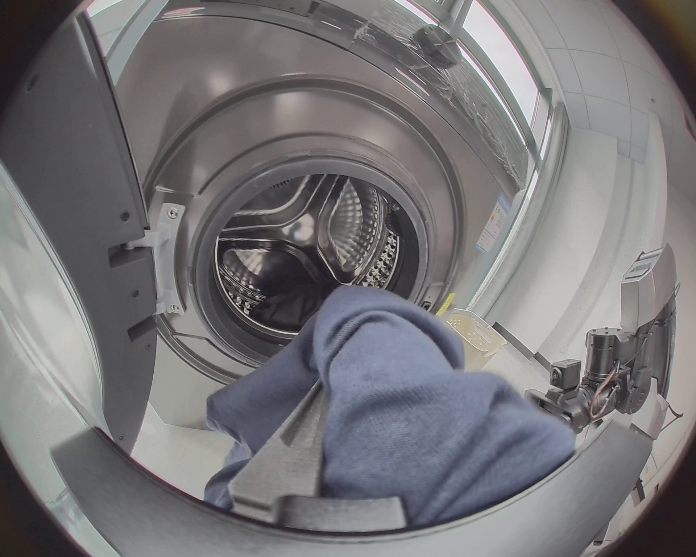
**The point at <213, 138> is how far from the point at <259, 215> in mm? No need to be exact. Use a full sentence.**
The direct distance between the point at <259, 215> and the point at <213, 138> works out to 315mm.

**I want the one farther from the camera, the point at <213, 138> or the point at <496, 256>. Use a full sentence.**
Comparing the point at <496, 256> and the point at <213, 138>, the more distant object is the point at <496, 256>.

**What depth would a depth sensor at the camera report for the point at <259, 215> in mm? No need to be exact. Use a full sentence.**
The point at <259, 215> sits 415mm from the camera.

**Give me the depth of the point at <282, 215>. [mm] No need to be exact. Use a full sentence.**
From the viewpoint of this photo, the point at <282, 215> is 429mm away.

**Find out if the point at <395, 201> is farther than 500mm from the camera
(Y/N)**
N

